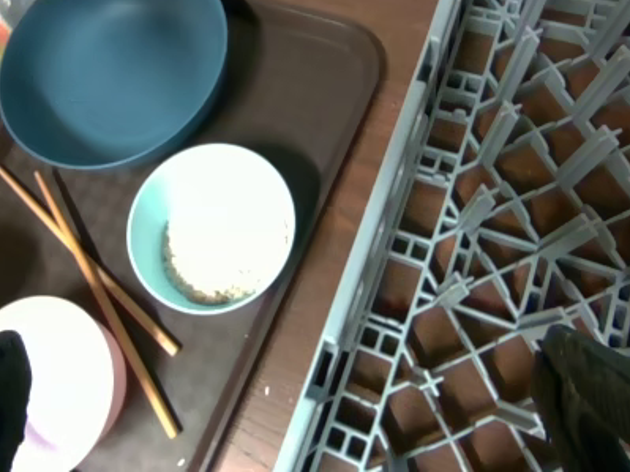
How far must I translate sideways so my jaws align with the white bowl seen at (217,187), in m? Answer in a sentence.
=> The lateral shift required before the jaws line up with the white bowl seen at (217,187) is 0.045 m left.
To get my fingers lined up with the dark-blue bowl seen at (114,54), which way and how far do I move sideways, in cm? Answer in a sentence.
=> The left/right displacement of the dark-blue bowl seen at (114,54) relative to the tool tip is 15.0 cm left.
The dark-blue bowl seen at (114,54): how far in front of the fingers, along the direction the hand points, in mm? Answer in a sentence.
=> In the gripper's forward direction, the gap from the tips to the dark-blue bowl seen at (114,54) measures 408 mm.
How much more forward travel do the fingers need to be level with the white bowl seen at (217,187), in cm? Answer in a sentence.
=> The forward distance from the fingertips along the gripper's pointing direction to the white bowl seen at (217,187) is 28.4 cm.
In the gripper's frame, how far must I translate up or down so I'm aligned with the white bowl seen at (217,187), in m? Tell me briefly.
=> You'd move 0.093 m down.
